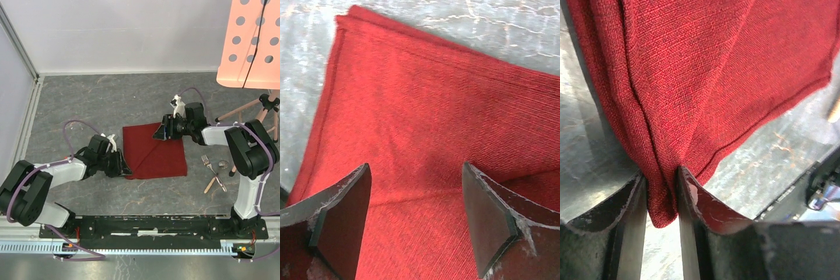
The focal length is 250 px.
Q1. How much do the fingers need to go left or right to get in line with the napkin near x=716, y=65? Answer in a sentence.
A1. The lateral move that lines the hand up with the napkin near x=716, y=65 is 3.3 centimeters to the right.

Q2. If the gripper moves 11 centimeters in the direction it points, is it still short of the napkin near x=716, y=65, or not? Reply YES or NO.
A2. NO

